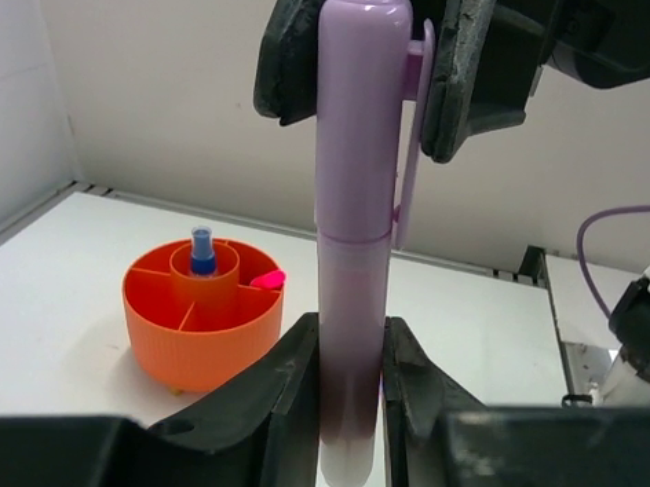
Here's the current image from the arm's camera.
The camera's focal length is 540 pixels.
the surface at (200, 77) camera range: 78.5 centimetres
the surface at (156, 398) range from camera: 51.4 centimetres
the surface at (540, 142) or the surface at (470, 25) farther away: the surface at (540, 142)
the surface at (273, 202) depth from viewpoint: 86.8 centimetres
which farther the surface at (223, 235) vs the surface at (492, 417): the surface at (223, 235)
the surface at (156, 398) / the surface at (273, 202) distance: 41.8 centimetres
